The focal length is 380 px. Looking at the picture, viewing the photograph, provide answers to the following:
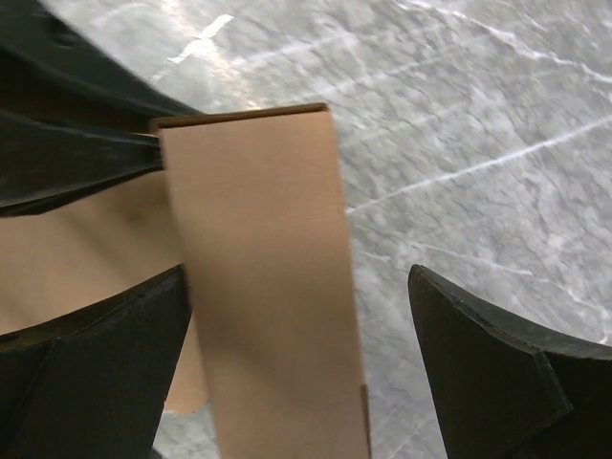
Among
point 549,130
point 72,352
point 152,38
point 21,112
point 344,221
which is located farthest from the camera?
point 549,130

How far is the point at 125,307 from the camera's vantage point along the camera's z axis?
0.10 meters

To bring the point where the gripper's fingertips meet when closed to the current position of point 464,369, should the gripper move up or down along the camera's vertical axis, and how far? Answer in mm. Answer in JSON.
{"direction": "down", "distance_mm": 17}

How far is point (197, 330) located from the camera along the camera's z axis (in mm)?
133

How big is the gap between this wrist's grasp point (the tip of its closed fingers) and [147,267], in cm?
11.9

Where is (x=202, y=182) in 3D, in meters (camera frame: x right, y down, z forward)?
(-0.038, -0.015, 0.128)

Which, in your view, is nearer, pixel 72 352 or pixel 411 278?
pixel 72 352

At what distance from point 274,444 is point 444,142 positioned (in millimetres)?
199

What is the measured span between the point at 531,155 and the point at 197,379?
10.40 inches

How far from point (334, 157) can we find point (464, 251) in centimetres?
15.7

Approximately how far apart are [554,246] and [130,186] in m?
0.28

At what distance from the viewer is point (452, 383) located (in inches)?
4.02

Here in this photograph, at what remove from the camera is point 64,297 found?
0.22m

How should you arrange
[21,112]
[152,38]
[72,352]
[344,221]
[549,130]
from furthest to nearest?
1. [549,130]
2. [152,38]
3. [344,221]
4. [21,112]
5. [72,352]

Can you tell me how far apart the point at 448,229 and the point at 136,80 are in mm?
203

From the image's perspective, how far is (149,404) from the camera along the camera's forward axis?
10.9 cm

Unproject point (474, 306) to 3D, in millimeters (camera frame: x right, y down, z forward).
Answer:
(43, 21, 99)

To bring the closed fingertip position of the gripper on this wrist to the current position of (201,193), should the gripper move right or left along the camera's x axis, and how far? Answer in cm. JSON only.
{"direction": "left", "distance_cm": 3.3}

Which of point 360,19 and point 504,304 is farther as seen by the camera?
point 504,304

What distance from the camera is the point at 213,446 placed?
0.24 metres

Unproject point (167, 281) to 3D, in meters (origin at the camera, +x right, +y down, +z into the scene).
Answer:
(-0.048, 0.018, 0.124)

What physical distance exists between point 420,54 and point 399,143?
2.29 inches

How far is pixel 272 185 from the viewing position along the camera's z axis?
13.3cm

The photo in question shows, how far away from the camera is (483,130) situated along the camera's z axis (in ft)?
0.81

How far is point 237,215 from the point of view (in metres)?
0.13

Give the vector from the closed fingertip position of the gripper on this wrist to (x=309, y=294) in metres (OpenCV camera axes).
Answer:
(0.004, 0.006, -0.011)
